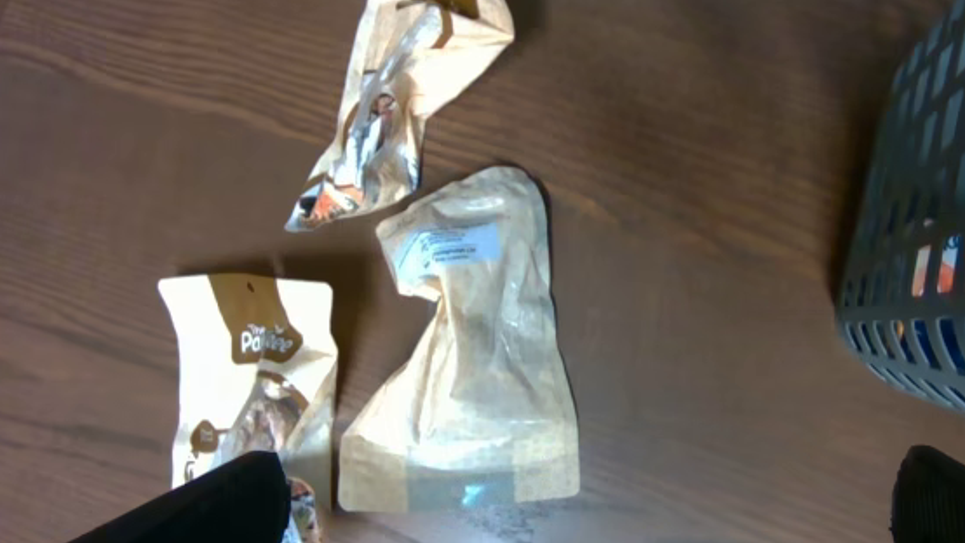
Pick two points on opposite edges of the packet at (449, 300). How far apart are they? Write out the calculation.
Actual span ≈ 21.0 cm
Endpoints: (444, 187), (460, 507)
Span in the image = √((460 - 444)² + (507 - 187)²) = 320 px
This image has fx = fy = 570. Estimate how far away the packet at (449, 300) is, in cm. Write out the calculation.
Distance from the camera = focal length × actual span / span in the image = 570 × 21.0 / 320 = 37.4 cm
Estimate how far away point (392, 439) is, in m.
0.350
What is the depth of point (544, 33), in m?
0.415
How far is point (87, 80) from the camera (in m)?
0.434
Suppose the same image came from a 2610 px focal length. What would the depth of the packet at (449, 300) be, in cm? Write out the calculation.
Distance from the camera = focal length × actual span / span in the image = 2610 × 21.0 / 320 = 171.3 cm
